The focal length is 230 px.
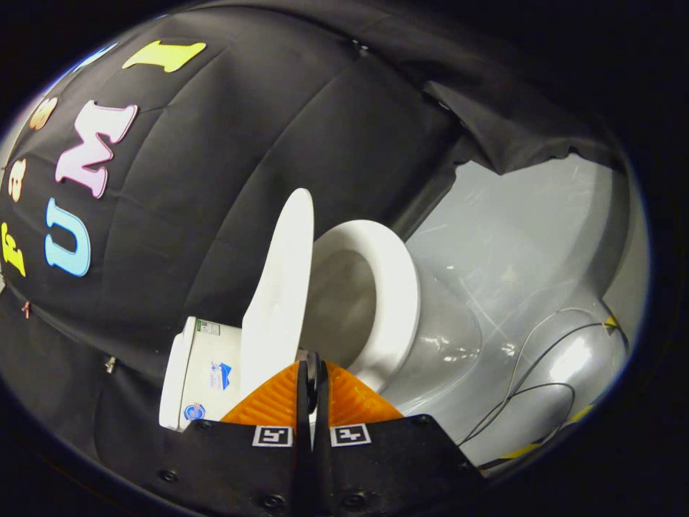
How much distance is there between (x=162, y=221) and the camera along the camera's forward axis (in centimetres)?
54.5

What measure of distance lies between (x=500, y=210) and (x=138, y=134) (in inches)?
42.95

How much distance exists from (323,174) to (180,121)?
18.34 inches

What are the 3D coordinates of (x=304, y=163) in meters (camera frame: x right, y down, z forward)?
(-0.104, -0.311, 0.612)

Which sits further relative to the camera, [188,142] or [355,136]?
[355,136]

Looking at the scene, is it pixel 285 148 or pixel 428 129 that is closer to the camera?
pixel 285 148

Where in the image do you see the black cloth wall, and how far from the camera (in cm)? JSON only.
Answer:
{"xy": [191, 186], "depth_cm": 53.3}

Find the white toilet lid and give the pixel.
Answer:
(280, 287)

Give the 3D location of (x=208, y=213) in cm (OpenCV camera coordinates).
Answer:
(-38.8, -15.5, 58.9)

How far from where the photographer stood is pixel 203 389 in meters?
0.34

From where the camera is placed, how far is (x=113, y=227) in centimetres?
47.7

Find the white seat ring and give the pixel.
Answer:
(395, 287)

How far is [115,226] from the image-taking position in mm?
480

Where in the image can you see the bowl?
(448, 345)

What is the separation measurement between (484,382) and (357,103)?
2.930ft

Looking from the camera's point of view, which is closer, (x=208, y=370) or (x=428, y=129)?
(x=208, y=370)

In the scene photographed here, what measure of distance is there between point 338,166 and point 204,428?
706 mm

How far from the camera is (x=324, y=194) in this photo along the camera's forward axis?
2.218ft

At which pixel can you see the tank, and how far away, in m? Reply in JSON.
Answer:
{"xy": [202, 373], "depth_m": 0.376}

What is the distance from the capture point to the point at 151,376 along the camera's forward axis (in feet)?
2.49

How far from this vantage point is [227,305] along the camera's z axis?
753 mm

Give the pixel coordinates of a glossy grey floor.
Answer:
(514, 238)

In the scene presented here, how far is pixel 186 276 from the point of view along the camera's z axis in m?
0.65
